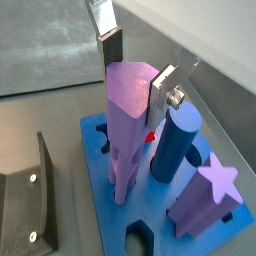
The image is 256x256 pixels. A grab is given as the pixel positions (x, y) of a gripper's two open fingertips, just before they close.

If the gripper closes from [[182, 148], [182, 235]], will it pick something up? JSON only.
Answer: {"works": false, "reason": "slips"}

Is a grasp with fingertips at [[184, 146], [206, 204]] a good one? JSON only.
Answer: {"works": false, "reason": "finger_hits_object"}

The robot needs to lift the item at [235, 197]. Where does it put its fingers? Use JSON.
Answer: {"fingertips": [[186, 166], [231, 229]]}

